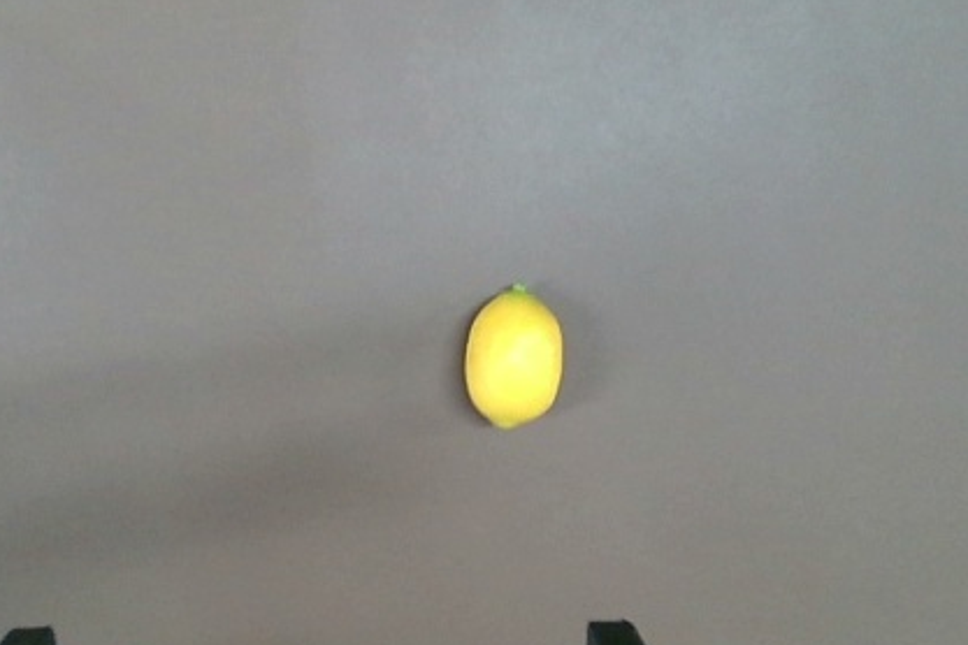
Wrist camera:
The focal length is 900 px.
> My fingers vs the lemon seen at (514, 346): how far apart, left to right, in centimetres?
right by 9.5 centimetres
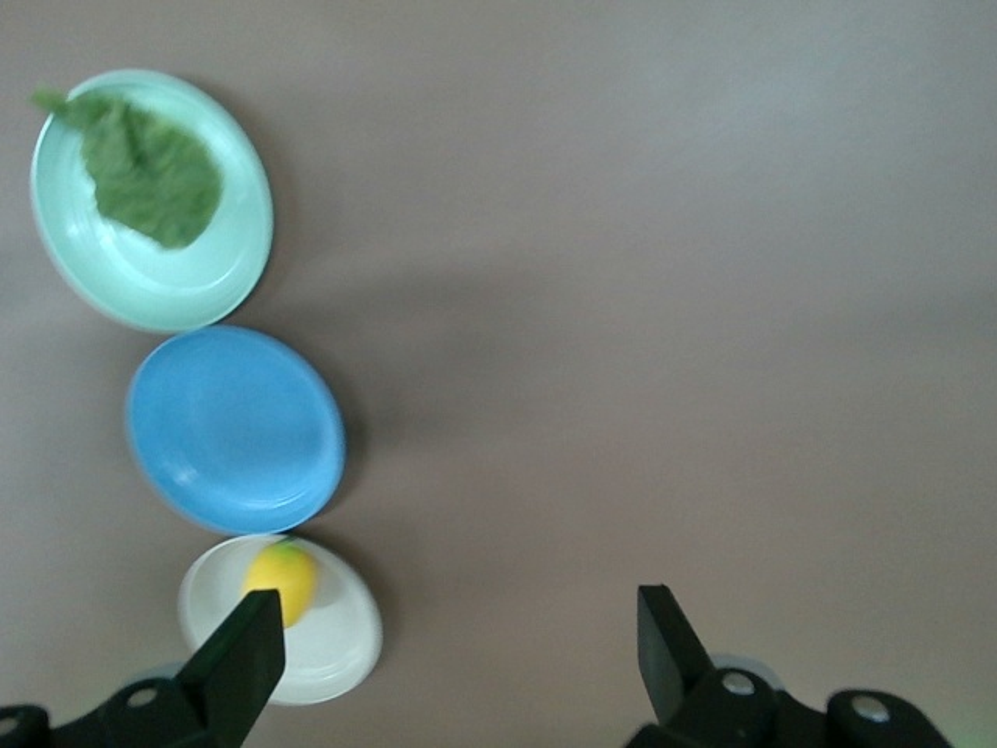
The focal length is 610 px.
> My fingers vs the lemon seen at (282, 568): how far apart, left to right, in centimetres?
left by 18.2 centimetres
